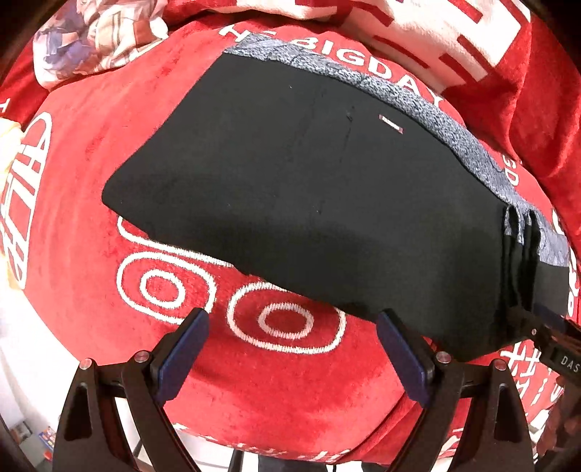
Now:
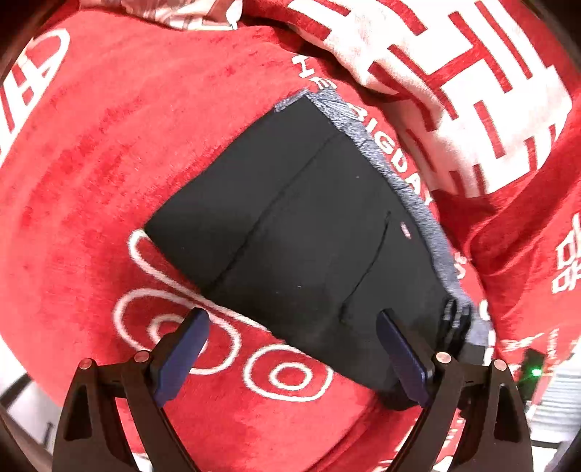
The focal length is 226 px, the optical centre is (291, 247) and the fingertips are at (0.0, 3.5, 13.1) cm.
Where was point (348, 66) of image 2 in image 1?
[274, 10]
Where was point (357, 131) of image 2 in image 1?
[283, 52]
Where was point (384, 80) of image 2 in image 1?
[315, 3]
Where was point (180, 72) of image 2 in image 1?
[130, 92]
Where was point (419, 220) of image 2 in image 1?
[410, 110]
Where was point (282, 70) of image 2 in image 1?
[215, 45]
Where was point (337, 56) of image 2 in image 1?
[258, 8]
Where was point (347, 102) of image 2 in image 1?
[293, 39]
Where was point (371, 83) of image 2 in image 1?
[307, 13]
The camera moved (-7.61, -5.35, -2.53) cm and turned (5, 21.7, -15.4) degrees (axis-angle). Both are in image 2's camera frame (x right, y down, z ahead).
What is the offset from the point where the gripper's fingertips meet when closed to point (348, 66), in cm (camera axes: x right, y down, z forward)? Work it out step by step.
In image 1: (274, 10)
Lens distortion: large, but it has little effect on this depth
Corrected for the turn = (274, 10) rotated by (-5, -21.7, 15.4) degrees = (250, 31)
Disparity in x = 250 - 348 = -98 px
Pixels from centre = 250 - 291 = -41 px
Depth = (focal length * move right - pixels from centre * move ahead) / disparity = (226 * (-7.61) - (-41) * (-2.53)) / (-98) = (-1719.86 - 103.73) / (-98) = -1823.59 / (-98) = 18.6 cm
Right of the camera ~ 6.4 cm
Down from the camera ~ -20.3 cm
From the fingertips = (right, down, depth) - fingertips = (6.4, -20.3, 18.6) - (0.0, 3.5, 13.1) = (6.4, -23.8, 5.5) cm
Between the fingers? no
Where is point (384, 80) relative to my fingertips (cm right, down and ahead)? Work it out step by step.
In image 1: (315, 3)
Lens distortion: too large to triangulate
Estimated depth ~ 19.4 cm
Right of the camera ~ 10.9 cm
Down from the camera ~ -19.6 cm
From the fingertips = (right, down, depth) - fingertips = (10.9, -19.6, 19.4) - (0.0, 3.5, 13.1) = (10.9, -23.1, 6.3) cm
Between the fingers? no
